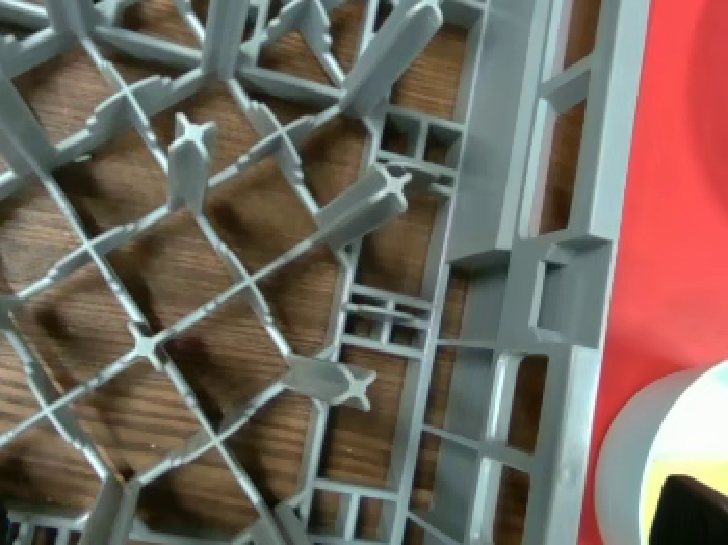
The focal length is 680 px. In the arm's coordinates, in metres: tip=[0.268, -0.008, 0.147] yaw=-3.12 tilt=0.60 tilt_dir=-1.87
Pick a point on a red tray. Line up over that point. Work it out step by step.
Red tray: at (691, 304)
Going straight down, the gripper lands at: (239, 414)
Error right in the picture ≈ 0.197 m
Error up in the picture ≈ 0.044 m
Picture right, in the arm's axes = (cos(yaw), sin(yaw)) = (cos(-3.12), sin(-3.12)) = (-1.000, -0.022)
Picture up, in the arm's axes = (-sin(yaw), cos(yaw)) = (0.022, -1.000)
Move = error right × picture right + error up × picture up = 0.197 × (-1.000, -0.022) + 0.044 × (0.022, -1.000) = (-0.196, -0.048) m
Goal = tip + move = (0.268, -0.008) + (-0.196, -0.048) = (0.072, -0.056) m
Length of the move = √((-0.196)² + (-0.048)²) = 0.202 m
Lined up before the move (within 0.02 m)? 0.202 ≥ 0.02, so no
